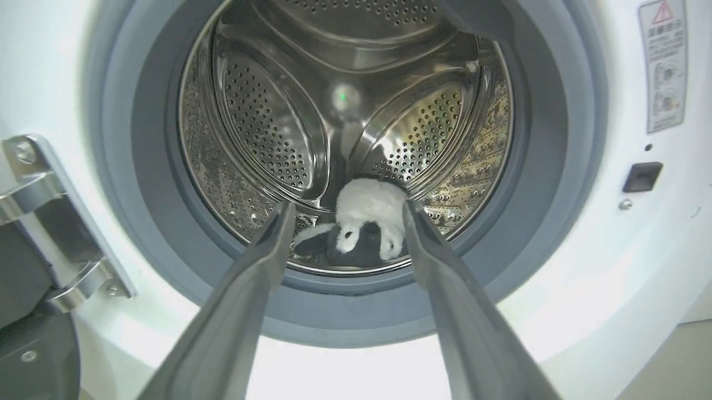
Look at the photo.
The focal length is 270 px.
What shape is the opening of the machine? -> The opening is round.
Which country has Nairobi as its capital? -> Kenya
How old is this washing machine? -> Can't tell from the photo.
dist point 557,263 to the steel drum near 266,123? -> Best guess: 51.2 cm.
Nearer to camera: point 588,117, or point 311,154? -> The closer one is point 588,117.
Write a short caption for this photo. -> Gripper reaching toward a washing machine drum
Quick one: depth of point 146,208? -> 19.2 cm.
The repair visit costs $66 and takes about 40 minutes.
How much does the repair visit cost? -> $66
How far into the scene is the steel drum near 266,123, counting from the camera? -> Looks like 54.5 cm.
